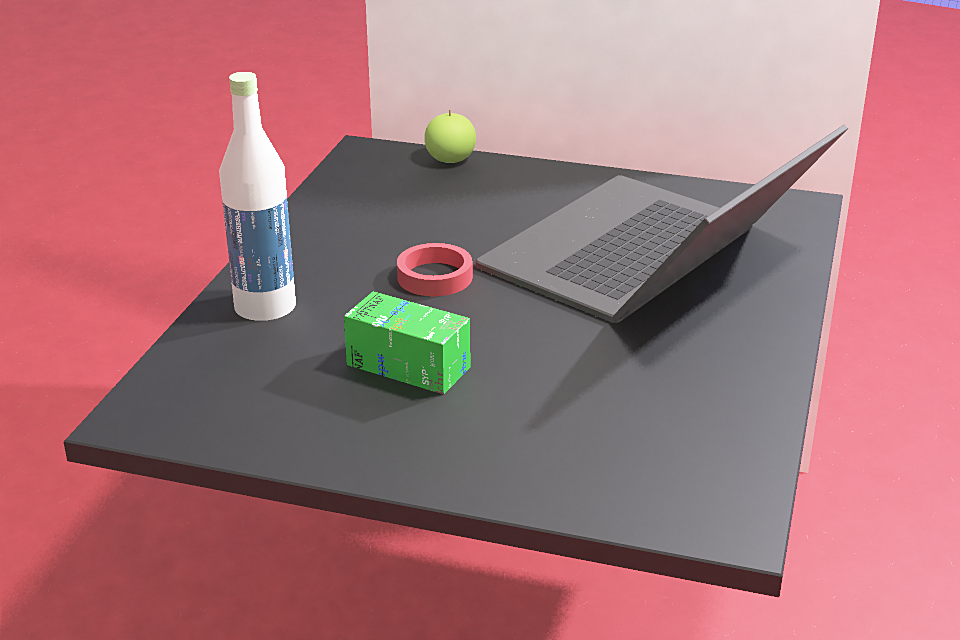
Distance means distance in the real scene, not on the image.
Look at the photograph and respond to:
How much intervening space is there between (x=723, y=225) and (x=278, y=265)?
0.53 metres

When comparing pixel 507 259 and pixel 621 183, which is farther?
pixel 621 183

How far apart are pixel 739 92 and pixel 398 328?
81.4cm

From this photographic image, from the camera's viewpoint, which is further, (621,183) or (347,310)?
(621,183)

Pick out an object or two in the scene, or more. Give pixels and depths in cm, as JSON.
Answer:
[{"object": "laptop", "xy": [633, 240], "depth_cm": 183.8}]

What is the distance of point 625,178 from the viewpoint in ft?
6.57

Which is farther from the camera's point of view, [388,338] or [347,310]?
[347,310]

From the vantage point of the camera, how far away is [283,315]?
1700mm

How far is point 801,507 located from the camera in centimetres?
233.1

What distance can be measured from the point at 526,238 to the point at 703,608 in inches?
26.76

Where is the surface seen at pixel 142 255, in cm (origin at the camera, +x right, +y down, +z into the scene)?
(-75.4, -14.4, 308.8)

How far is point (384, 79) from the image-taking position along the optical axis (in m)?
2.26

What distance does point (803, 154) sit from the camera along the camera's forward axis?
5.480 feet

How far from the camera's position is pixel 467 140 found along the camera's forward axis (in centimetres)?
203.9

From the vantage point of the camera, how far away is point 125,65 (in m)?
4.08

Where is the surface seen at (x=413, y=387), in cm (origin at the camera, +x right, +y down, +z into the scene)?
(-7.5, 7.6, 156.7)

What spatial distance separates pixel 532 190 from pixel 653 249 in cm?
25.2

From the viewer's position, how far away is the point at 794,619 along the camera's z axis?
82.83 inches
